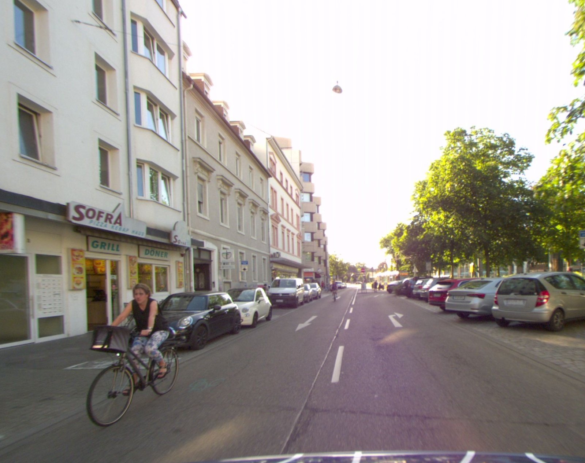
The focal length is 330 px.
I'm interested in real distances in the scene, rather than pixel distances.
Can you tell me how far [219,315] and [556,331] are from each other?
9.15 meters

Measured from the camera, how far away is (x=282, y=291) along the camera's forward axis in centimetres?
2108

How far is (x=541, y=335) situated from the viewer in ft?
24.8

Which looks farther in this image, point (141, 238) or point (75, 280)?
point (141, 238)

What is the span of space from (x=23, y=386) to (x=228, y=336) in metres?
5.44

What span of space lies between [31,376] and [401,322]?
34.8 feet

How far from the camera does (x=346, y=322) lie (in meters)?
13.4

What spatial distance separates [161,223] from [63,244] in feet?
13.3

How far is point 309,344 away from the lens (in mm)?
9104

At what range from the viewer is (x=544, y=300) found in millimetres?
7306

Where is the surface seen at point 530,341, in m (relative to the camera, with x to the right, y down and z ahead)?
(6.03, 2.70, 7.14)

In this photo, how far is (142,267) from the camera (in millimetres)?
16329

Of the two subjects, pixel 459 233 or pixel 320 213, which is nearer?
pixel 459 233

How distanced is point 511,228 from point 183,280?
59.4 feet

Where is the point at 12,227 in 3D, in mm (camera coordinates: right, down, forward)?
(-5942, 30, 8839)

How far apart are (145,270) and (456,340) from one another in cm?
1349

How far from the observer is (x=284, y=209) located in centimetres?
4000

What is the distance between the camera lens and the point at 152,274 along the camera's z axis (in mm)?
15177

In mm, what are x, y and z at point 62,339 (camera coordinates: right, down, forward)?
(-6346, 3158, 10616)

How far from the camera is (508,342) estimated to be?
7268 mm

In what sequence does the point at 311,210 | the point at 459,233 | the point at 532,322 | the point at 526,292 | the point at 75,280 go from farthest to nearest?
1. the point at 311,210
2. the point at 459,233
3. the point at 75,280
4. the point at 526,292
5. the point at 532,322

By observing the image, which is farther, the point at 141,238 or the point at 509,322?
the point at 141,238

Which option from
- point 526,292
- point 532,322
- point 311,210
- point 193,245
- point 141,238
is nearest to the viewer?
point 532,322
